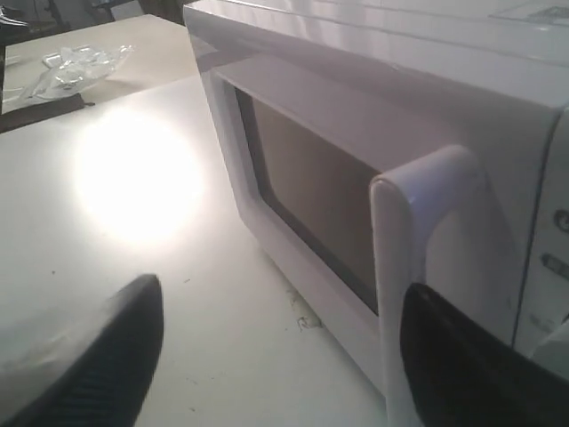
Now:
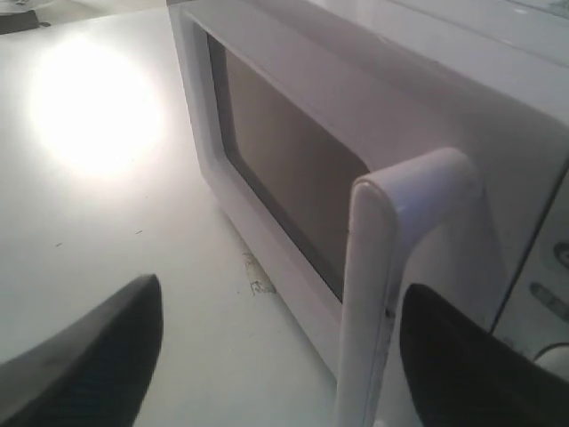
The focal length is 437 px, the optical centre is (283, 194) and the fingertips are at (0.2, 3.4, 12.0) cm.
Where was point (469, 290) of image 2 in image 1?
[491, 276]
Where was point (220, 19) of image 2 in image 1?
[245, 72]
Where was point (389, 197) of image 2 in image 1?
[401, 190]
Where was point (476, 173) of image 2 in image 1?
[477, 162]
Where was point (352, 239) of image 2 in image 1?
[375, 235]
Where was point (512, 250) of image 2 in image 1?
[520, 226]
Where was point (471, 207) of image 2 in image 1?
[478, 195]
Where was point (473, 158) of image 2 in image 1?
[473, 150]
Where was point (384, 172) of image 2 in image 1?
[395, 170]
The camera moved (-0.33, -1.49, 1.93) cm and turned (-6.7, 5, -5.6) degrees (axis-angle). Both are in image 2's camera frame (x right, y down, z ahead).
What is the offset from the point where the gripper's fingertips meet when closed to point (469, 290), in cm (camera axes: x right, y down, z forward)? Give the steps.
Match in image 1: (491, 276)
Lens distortion: small
With the camera's turn undone = (491, 276) rotated by (6.7, -5, 5.6) degrees = (437, 239)
Parallax in y = 239 − 290 = -51 px
Pixels from centre = 239 − 194 = 45 px
Depth = (focal length × move down − pixels from centre × move ahead) / parallax = (437 × (-1.49) − 45 × 1.93) / (-51) = (-651.13 − 86.85) / (-51) = -737.98 / (-51) = 14.5 cm
Right of the camera = (x − centre x) × depth / focal length = (469 − 283) × 14.5 / 437 = 6.2 cm
Down from the camera = (y − centre y) × depth / focal length = (290 − 194) × 14.5 / 437 = 3.2 cm
Offset = (right, down, depth) − fingertips = (6.2, 3.2, 14.5) − (0.2, 3.4, 12.0) = (6.0, -0.2, 2.5) cm
Between the fingers? no
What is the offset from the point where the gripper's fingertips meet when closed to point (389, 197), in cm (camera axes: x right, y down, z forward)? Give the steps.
Match in image 1: (401, 190)
Lens distortion: small
With the camera's turn undone = (401, 190) rotated by (6.7, -5, 5.6) degrees = (364, 149)
Parallax in y = 149 − 197 = -48 px
Pixels from centre = 149 − 194 = -45 px
Depth = (focal length × move down − pixels from centre × move ahead) / parallax = (437 × (-1.49) − (-45) × 1.93) / (-48) = (-651.13 − (-86.85)) / (-48) = -564.28 / (-48) = 11.8 cm
Right of the camera = (x − centre x) × depth / focal length = (389 − 283) × 11.8 / 437 = 2.9 cm
Down from the camera = (y − centre y) × depth / focal length = (197 − 194) × 11.8 / 437 = 0.1 cm
Offset = (right, down, depth) − fingertips = (2.9, 0.1, 11.8) − (0.2, 3.4, 12.0) = (2.7, -3.3, -0.2) cm
Between the fingers? no
